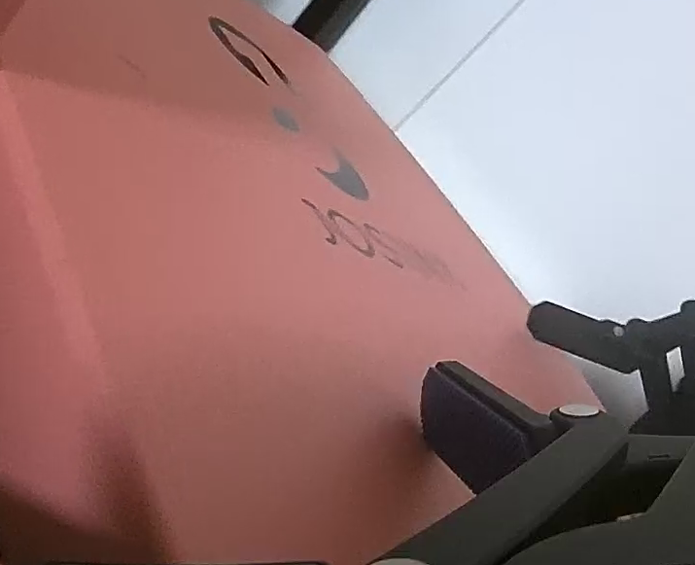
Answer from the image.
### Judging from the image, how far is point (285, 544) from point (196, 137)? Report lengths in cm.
10.8 cm or so.

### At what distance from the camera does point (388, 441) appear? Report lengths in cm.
Somewhere near 14.2 cm.

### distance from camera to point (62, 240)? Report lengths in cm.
10.6 cm or so.

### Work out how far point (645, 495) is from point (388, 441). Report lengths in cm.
It's about 5.8 cm.

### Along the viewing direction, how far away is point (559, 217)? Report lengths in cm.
57.4 cm from the camera.

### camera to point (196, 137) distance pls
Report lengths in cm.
Depth: 17.4 cm.

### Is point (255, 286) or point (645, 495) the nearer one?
Point (645, 495) is in front.

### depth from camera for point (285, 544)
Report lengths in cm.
10.0 cm from the camera.

